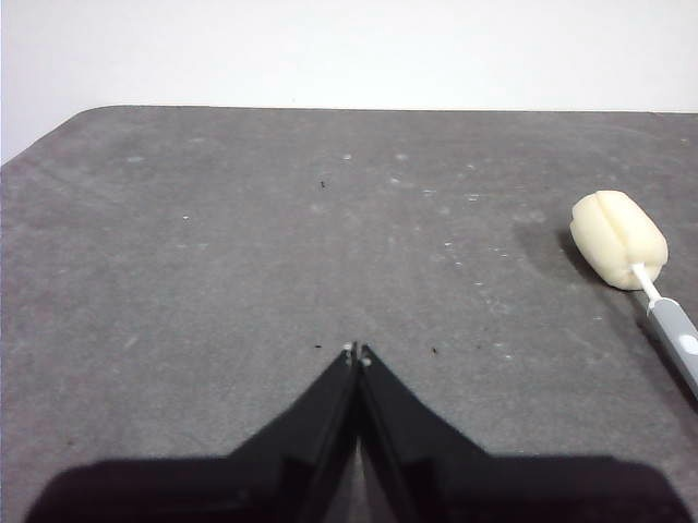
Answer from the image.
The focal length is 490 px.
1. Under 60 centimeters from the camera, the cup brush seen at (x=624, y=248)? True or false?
true
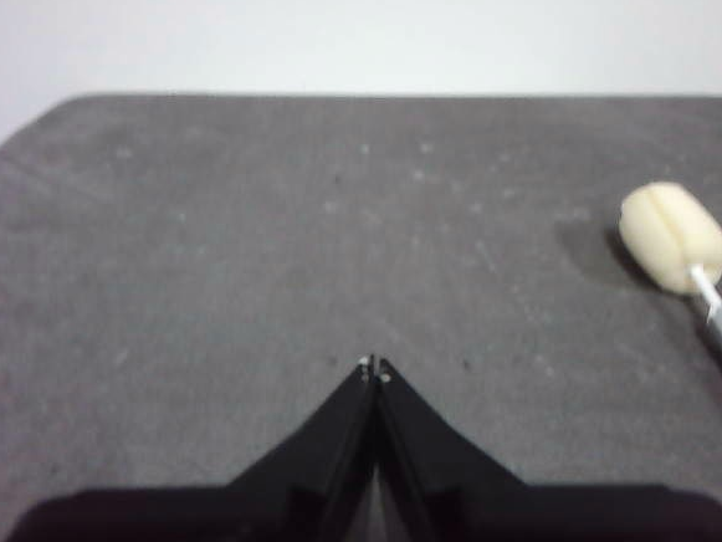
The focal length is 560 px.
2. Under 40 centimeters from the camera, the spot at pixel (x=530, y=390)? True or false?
true
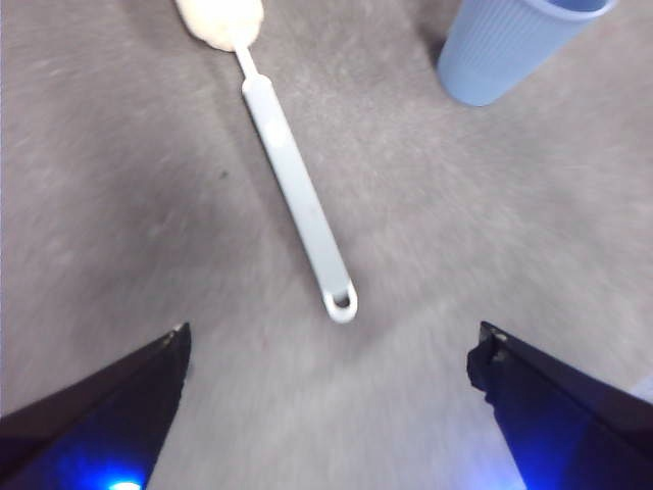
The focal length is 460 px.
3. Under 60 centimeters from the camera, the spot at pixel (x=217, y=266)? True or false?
true
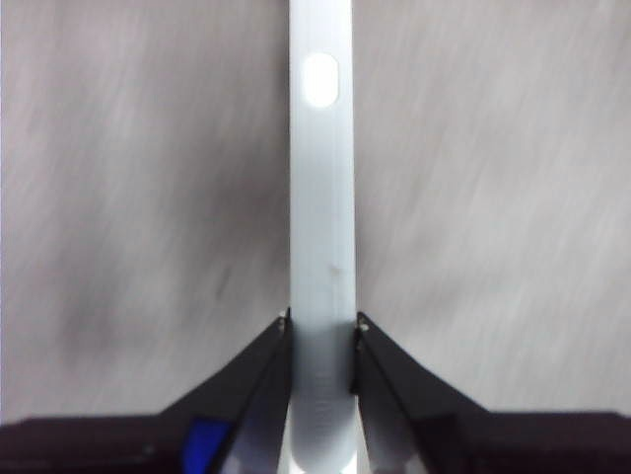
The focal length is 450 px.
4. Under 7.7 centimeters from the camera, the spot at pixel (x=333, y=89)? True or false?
false
